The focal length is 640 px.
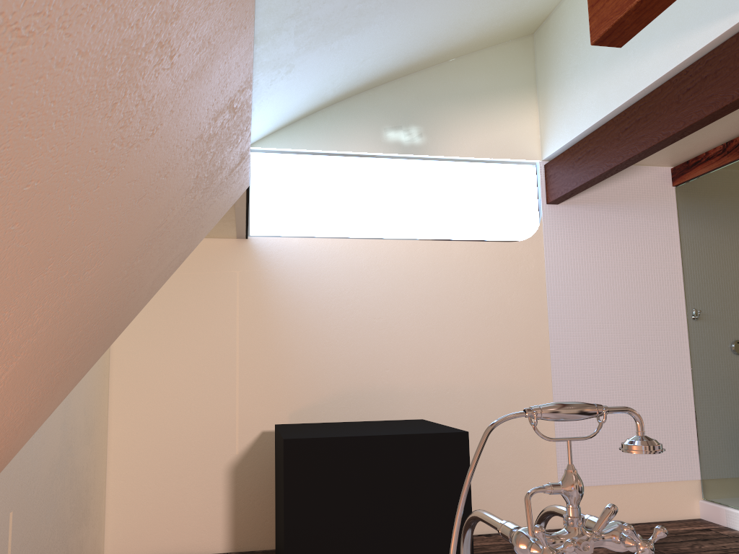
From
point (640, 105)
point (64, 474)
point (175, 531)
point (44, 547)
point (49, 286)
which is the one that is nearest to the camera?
point (49, 286)

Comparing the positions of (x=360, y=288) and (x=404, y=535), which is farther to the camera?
(x=360, y=288)

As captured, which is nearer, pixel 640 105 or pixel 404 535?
pixel 404 535

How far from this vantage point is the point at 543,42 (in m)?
4.58

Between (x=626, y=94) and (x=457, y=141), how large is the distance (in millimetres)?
1215

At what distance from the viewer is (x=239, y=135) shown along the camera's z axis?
1.23 metres

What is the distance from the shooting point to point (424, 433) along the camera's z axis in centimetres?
301

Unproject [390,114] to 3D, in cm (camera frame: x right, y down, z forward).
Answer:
(15, -129, 440)

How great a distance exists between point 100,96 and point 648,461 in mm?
4546

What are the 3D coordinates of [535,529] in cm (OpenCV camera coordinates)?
(25, 34, 96)

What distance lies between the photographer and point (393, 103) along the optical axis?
4413 millimetres

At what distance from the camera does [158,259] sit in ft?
4.40

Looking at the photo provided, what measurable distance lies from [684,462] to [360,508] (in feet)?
8.95

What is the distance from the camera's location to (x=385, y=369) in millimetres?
4124

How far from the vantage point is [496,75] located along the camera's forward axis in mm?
4606

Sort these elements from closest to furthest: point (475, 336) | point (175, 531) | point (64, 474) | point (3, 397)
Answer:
point (3, 397), point (64, 474), point (175, 531), point (475, 336)

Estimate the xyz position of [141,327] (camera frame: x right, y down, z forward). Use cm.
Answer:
(-138, 15, 386)

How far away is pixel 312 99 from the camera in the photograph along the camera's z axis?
403cm

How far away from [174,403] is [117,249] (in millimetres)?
2996

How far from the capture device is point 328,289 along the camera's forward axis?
4116 millimetres

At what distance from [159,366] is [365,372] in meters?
1.26

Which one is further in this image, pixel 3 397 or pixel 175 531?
pixel 175 531

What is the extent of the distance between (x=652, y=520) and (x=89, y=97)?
15.3ft
